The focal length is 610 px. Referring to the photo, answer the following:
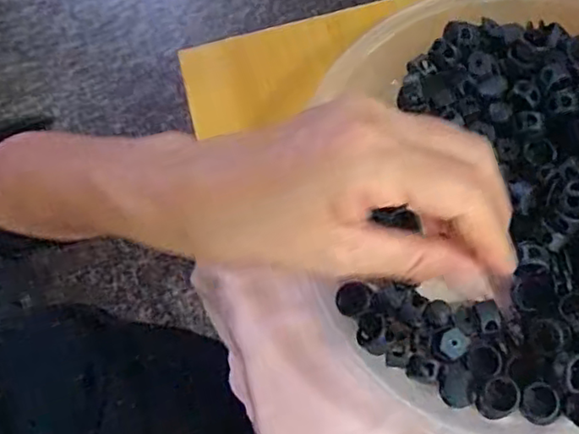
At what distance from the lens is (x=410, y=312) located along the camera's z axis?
0.286 m

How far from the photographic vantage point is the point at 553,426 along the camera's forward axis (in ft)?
0.881

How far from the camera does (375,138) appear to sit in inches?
7.79

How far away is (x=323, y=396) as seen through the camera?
29.6cm

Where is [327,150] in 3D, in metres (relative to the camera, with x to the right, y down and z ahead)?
(0.013, -0.022, 0.200)

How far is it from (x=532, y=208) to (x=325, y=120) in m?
0.130

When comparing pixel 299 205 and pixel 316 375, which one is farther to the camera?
pixel 316 375

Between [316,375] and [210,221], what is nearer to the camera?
[210,221]

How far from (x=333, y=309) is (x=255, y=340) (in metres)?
0.041

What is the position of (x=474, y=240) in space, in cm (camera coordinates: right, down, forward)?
(6.8, 0.9, 21.3)

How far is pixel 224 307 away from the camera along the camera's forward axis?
1.038 feet

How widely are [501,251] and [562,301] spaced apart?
0.252ft

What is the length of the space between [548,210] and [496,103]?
6.7cm

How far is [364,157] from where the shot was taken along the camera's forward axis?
0.199m

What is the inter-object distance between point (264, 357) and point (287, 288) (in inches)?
1.38

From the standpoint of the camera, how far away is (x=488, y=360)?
27.6cm

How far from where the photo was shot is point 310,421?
0.293 meters

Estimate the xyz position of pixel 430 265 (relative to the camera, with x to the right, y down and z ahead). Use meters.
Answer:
(0.054, 0.019, 0.225)

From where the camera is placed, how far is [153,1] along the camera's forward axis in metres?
1.040

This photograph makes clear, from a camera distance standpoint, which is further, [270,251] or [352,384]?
[352,384]

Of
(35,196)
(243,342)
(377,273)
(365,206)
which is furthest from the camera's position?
(243,342)

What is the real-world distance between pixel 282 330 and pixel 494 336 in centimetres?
10.3

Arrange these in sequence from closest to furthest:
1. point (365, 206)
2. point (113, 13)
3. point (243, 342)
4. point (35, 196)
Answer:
1. point (365, 206)
2. point (35, 196)
3. point (243, 342)
4. point (113, 13)
